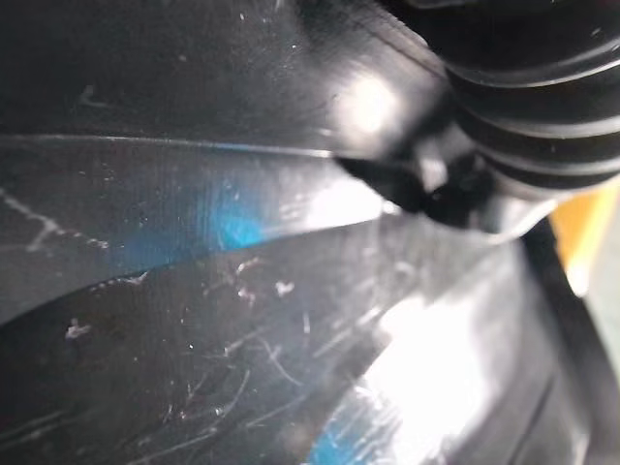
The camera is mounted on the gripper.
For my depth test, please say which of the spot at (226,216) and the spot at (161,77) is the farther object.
spot at (226,216)
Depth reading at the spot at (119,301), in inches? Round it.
3
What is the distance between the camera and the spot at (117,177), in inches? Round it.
3
